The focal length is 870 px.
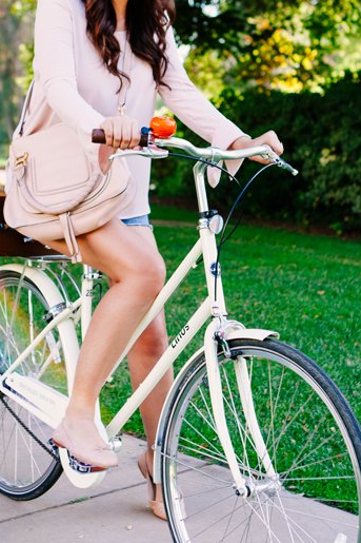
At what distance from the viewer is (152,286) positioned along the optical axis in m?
2.73

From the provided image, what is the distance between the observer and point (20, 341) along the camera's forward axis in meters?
3.49

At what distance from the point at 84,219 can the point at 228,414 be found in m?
0.74

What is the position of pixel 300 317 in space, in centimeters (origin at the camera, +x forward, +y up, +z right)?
(628, -32, 85)

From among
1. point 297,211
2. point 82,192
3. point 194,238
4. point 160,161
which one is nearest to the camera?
point 82,192

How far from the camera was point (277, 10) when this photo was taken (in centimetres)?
1367

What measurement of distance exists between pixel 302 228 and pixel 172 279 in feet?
32.6

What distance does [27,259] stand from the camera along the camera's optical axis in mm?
3454

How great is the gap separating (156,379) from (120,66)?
3.47 feet

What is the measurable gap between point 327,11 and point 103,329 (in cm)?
1226

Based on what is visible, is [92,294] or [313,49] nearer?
[92,294]

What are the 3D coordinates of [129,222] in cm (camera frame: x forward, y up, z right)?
(305, 17, -18)

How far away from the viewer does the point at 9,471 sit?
141 inches

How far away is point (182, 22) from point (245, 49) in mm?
1226

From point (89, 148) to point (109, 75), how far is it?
1.22 ft

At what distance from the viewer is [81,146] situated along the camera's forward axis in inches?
108

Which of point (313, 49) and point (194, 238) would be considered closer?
point (194, 238)

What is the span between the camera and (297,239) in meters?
11.1

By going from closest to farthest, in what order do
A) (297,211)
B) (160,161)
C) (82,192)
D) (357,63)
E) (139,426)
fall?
(82,192) < (139,426) < (297,211) < (160,161) < (357,63)

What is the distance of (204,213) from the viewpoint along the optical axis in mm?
2618

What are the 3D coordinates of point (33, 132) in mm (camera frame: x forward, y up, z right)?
(2915, 474, -504)

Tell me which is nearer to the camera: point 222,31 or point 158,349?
point 158,349

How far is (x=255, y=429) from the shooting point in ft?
8.20
